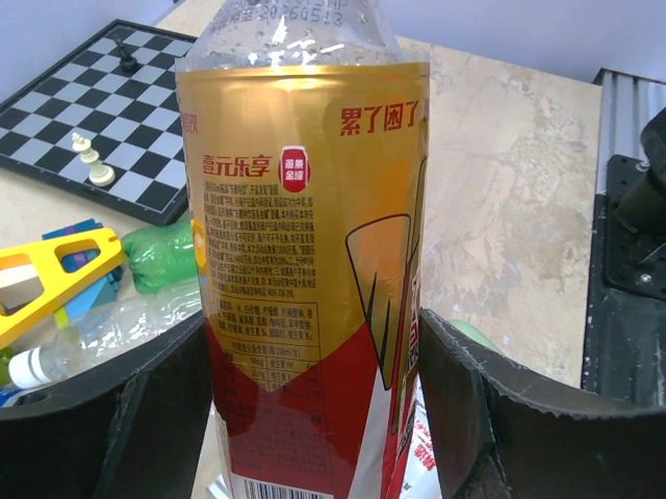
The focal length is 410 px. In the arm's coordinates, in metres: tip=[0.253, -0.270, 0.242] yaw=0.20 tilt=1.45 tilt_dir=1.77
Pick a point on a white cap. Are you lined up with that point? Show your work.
White cap: at (26, 373)
Going straight down, the gripper lands at: (317, 319)
Offset right in the image ≈ -0.236 m
Offset up in the image ≈ 0.039 m (as if seen from straight overhead; perspective puts the point's pixel below the landing spot)
Image right, in the arm's axes = (cos(yaw), sin(yaw)) = (cos(0.20), sin(0.20)) = (0.980, 0.199)
Image up, in the arm's axes = (-sin(yaw), cos(yaw)) = (-0.199, 0.980)
Move = offset right * image right + offset up * image up = -0.236 * (0.980, 0.199) + 0.039 * (-0.199, 0.980) = (-0.239, -0.009) m
Target = tip + move = (0.253, -0.270) + (-0.239, -0.009) = (0.014, -0.279) m
Distance to move = sqrt((-0.239)^2 + (-0.009)^2) = 0.239 m
Lined up (within 0.02 m)? 0.239 >= 0.02, so no
